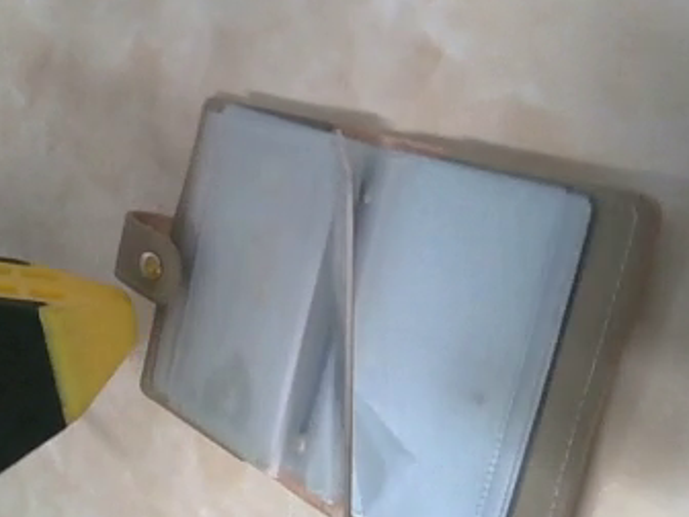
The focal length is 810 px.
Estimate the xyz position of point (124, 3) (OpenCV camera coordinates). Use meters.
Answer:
(-0.083, -0.096, 0.310)

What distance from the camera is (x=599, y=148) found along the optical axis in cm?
18.1

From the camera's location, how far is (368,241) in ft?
0.688

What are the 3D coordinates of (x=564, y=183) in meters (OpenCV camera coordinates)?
(0.048, -0.016, 0.178)

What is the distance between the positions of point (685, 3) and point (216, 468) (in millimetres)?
185

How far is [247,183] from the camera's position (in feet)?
0.795

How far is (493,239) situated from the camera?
0.608ft

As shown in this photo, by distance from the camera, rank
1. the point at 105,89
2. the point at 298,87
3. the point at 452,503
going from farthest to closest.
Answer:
the point at 105,89 > the point at 298,87 > the point at 452,503

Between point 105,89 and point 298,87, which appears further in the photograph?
point 105,89

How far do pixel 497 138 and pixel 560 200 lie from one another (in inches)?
1.17

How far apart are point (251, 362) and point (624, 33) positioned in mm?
130

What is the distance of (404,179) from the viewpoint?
0.204 m

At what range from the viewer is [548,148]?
189 mm

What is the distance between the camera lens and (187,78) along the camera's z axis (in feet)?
0.921

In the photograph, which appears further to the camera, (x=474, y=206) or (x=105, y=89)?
(x=105, y=89)

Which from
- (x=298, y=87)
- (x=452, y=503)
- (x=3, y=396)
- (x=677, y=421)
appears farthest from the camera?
(x=298, y=87)

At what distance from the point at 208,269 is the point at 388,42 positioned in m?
0.087

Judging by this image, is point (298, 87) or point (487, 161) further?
point (298, 87)

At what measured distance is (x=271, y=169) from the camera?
23.5cm

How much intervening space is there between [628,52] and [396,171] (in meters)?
0.061

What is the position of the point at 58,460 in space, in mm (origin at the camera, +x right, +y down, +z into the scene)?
(-114, 80, 315)

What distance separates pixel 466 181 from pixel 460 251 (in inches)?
0.65

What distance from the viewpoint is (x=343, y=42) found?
235mm
